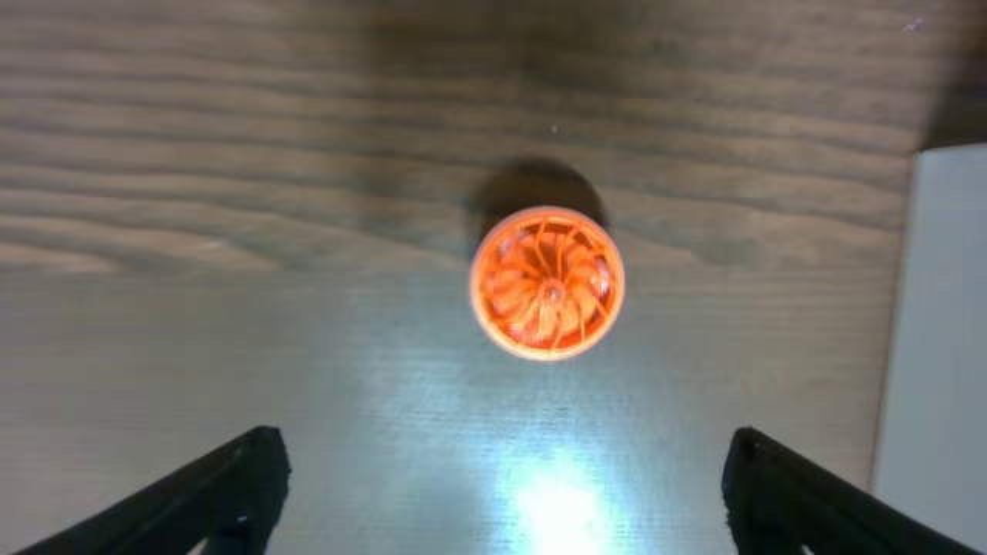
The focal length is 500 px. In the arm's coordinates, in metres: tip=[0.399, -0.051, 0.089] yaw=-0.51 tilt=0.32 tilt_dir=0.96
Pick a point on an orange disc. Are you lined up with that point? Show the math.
Orange disc: at (546, 276)
Going straight down, the gripper lands at: (487, 344)
Gap right in the picture ~ 0.019 m
Gap up in the picture ~ 0.025 m
Picture right, in the arm's axes = (cos(yaw), sin(yaw)) = (cos(-0.51), sin(-0.51)) = (0.873, -0.488)
Picture up, in the arm's axes = (-sin(yaw), cos(yaw)) = (0.488, 0.873)
Move = gap right * picture right + gap up * picture up = 0.019 * (0.873, -0.488) + 0.025 * (0.488, 0.873) = (0.029, 0.013) m
Goal = tip + move = (0.399, -0.051) + (0.029, 0.013) = (0.428, -0.038) m
Distance to move = sqrt(0.029**2 + 0.013**2) = 0.032 m
Lined up (within 0.02 m)? 0.032 >= 0.02, so no
